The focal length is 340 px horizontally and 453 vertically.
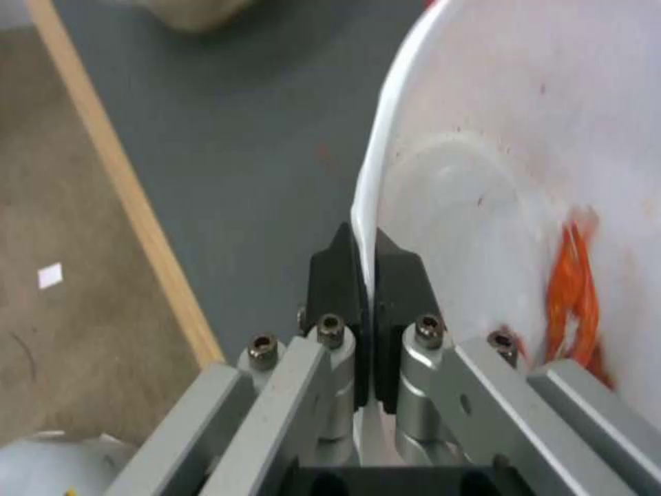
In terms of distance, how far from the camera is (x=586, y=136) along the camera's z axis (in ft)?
0.63

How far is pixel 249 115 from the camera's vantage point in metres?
0.28

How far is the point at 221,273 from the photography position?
238 mm

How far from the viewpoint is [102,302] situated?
967mm

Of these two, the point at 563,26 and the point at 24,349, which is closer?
the point at 563,26

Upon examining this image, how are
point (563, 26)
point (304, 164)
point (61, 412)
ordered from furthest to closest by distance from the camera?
point (61, 412)
point (304, 164)
point (563, 26)

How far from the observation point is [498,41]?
174 mm

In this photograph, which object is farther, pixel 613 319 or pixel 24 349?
pixel 24 349

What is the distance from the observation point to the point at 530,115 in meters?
0.19

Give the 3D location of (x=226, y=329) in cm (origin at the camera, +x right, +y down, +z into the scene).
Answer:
(-7.1, 4.4, 22.7)

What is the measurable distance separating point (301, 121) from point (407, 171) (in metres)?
0.12

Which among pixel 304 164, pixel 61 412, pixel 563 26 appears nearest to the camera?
pixel 563 26

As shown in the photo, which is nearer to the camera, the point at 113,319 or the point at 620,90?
the point at 620,90

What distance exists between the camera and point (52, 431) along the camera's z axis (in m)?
0.88

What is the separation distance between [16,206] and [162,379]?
2.049 feet

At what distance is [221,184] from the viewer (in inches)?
10.10

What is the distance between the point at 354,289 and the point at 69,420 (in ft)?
3.65

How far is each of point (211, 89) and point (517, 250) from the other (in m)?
0.25

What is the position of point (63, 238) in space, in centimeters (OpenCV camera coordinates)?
(-81.4, -1.2, 100.6)

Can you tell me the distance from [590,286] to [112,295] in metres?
1.12

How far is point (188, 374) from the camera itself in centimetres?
94.9

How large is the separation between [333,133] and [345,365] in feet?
0.68

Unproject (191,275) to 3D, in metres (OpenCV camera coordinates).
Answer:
(-0.099, 0.017, 0.237)
